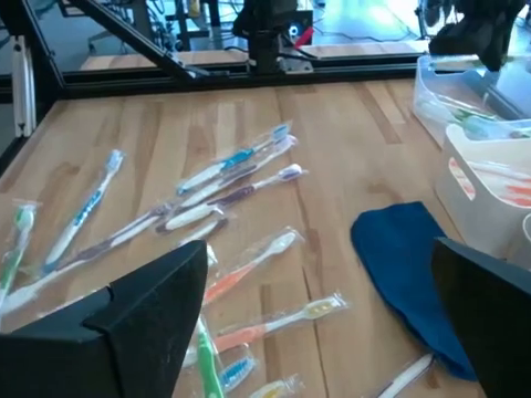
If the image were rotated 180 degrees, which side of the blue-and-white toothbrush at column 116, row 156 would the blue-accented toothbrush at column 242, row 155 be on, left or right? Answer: Left
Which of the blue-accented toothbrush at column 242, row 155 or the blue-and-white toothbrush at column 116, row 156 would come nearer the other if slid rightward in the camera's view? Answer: The blue-and-white toothbrush
